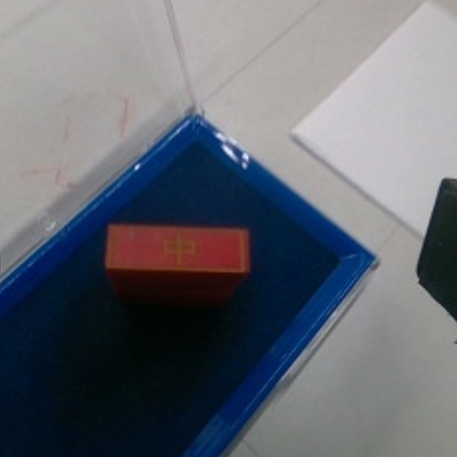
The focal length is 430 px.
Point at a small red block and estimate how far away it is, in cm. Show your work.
Location: (179, 259)
Edge pixels: (105, 262), (248, 267)
Apparent size = √((248 − 105)² + (267 − 262)²) = 143 px
Physical size ≈ 3.2 cm
Depth = focal length × physical size / apparent size = 430 × 3.2 / 143 = 9.6 cm
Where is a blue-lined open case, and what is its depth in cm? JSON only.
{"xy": [56, 388], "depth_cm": 12.6}
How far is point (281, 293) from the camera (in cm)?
13.8
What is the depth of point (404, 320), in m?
0.151
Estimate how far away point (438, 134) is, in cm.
18.1
